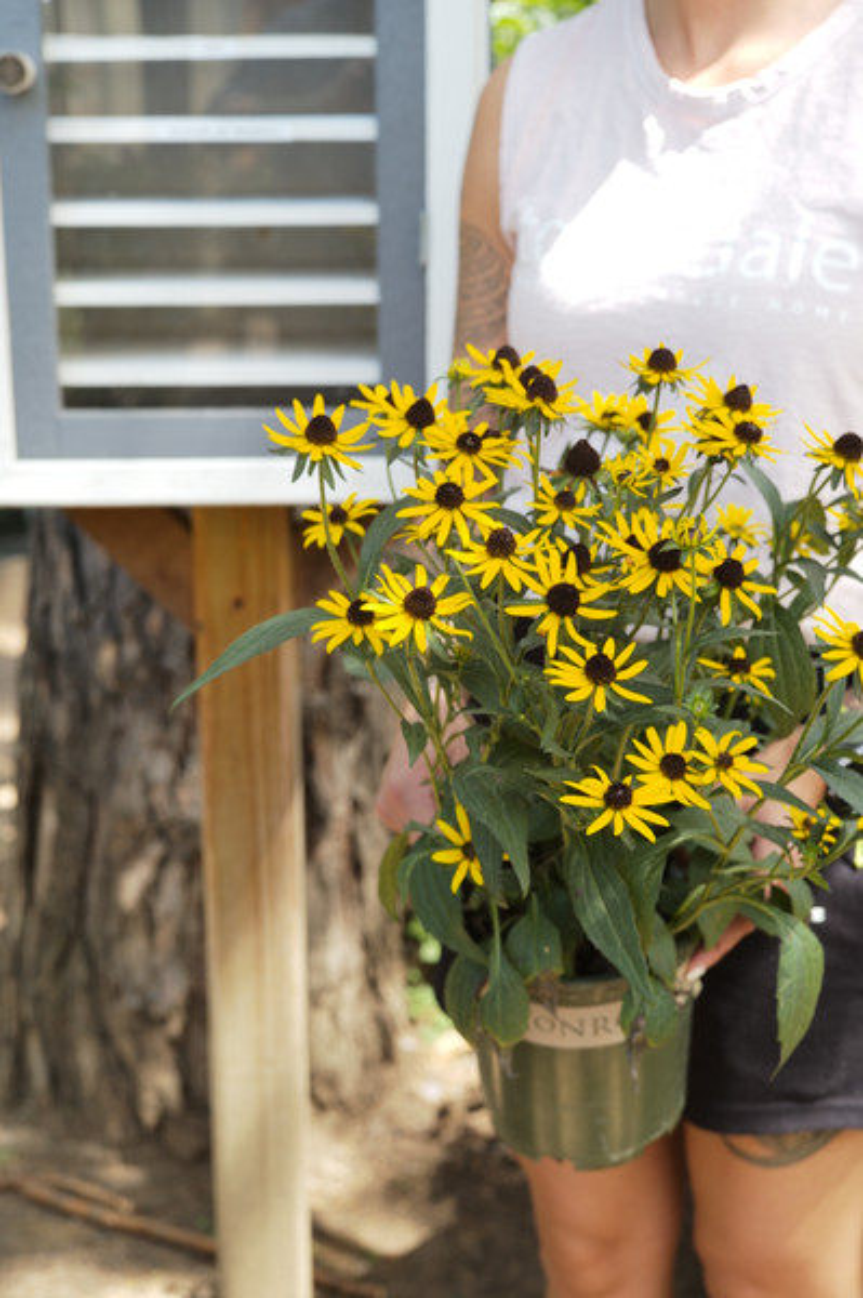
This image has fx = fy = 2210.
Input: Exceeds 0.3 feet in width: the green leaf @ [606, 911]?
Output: No.
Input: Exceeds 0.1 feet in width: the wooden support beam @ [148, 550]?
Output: Yes.
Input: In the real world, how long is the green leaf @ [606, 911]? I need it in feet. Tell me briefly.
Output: 0.4 feet or so.
